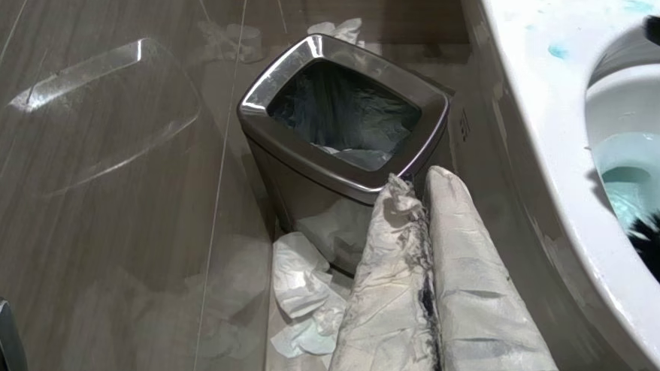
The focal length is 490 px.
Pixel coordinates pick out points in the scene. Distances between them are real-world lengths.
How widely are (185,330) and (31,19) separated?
0.971 feet

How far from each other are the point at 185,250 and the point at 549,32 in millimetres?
426

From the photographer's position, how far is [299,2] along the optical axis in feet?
3.317

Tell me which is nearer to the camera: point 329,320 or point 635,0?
point 635,0

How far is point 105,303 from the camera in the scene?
0.353m

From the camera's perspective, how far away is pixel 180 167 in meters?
0.504

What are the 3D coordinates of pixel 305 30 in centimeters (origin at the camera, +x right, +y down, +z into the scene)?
(-4.6, -32.4, 104.9)

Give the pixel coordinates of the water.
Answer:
(637, 163)

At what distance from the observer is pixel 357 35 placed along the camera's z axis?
3.536ft

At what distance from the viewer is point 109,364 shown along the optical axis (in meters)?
0.351

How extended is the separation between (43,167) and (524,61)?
407mm

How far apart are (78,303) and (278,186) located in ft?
1.301

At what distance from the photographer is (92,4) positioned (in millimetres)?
372

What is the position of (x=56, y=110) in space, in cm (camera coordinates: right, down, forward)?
(-16.7, -4.6, 31.9)

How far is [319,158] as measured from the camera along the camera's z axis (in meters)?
0.591

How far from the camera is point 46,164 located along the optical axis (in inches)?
12.06

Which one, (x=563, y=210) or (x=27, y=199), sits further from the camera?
(x=563, y=210)

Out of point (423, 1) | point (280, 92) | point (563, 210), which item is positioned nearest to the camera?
point (563, 210)
